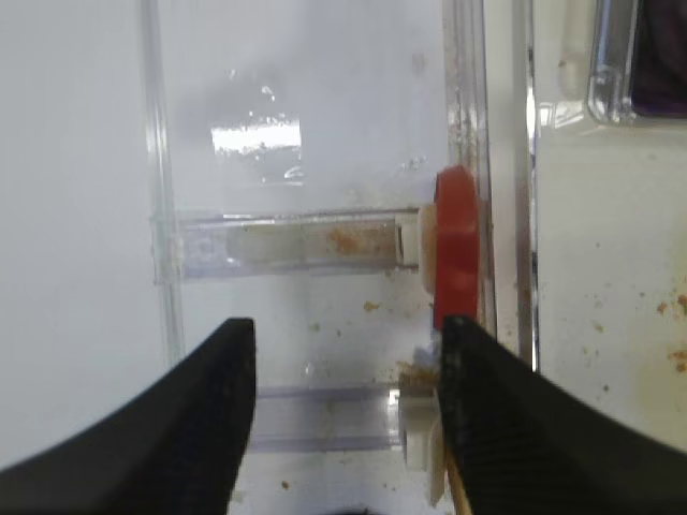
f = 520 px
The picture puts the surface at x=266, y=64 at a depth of 29 cm.
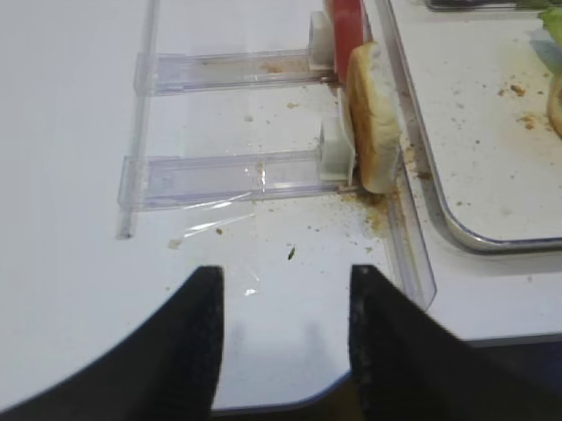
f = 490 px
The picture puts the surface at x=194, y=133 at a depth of 35 cm.
